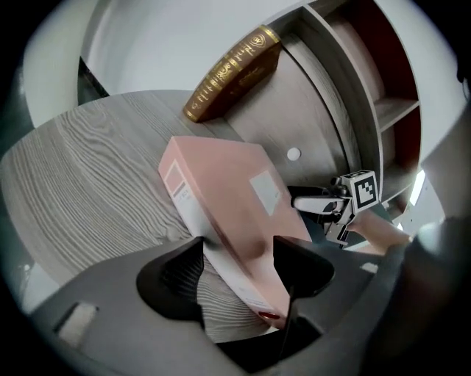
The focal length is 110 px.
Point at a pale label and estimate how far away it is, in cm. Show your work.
Position in the image: (264, 192)
Edges: (258, 174), (276, 207)
Apparent size = sqrt((276 - 258)^2 + (207 - 174)^2) = 38 px
True size: about 5.7 cm
Depth = focal length * true size / apparent size = 110 * 5.7 / 38 = 16.5 cm
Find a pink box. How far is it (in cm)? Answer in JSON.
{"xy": [227, 197], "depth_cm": 10.5}
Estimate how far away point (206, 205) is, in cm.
8.7
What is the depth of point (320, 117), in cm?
25.9
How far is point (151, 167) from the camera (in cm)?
11.3
